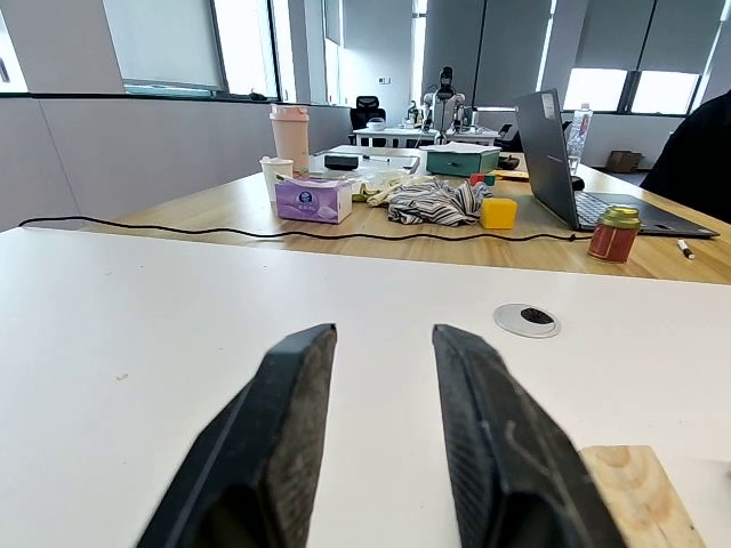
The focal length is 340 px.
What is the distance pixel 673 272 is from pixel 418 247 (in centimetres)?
33.8

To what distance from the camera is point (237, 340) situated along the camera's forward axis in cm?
29.6

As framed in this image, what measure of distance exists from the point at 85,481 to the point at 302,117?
88.6 centimetres

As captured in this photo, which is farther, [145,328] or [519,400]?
[145,328]

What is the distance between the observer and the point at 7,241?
0.486 metres

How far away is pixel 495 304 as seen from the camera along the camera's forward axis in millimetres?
353

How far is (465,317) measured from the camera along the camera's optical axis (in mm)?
330

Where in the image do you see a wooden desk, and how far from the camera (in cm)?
(457, 233), 60.2 cm

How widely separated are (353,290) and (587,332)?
0.747ft

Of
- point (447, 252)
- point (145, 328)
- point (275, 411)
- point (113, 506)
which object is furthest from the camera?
point (447, 252)

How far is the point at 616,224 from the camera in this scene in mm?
470

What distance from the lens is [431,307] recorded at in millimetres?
347

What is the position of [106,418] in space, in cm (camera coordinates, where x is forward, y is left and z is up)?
(22.3, 17.4, -7.6)

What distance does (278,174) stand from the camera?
2.451ft

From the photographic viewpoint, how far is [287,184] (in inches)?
25.01

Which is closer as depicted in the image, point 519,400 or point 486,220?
point 519,400

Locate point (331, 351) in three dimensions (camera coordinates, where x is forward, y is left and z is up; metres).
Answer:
(0.093, 0.012, -0.014)
